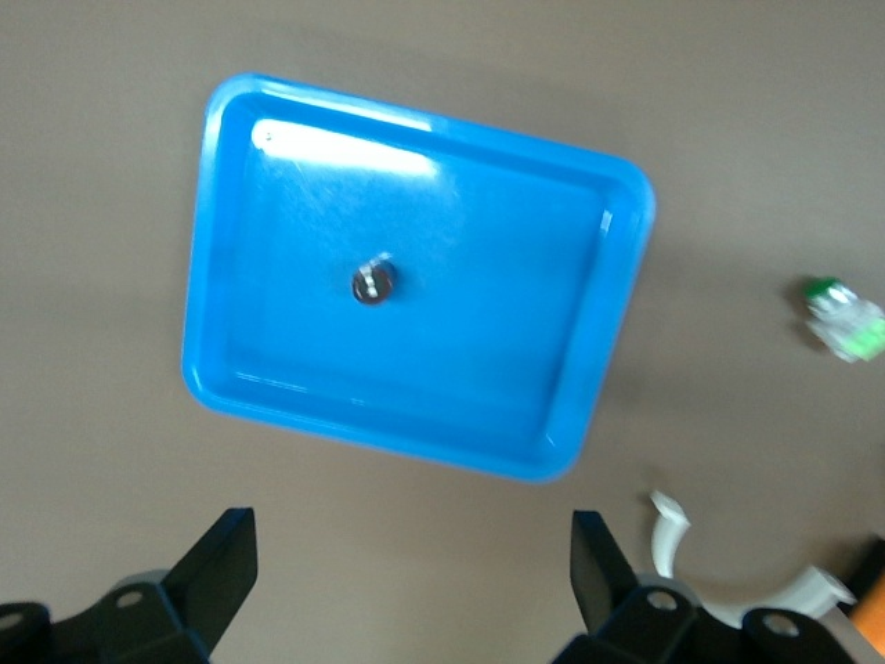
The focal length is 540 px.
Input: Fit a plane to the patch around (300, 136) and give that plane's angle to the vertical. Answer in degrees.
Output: 89 deg
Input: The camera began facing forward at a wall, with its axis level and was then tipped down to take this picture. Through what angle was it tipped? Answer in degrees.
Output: 75 deg
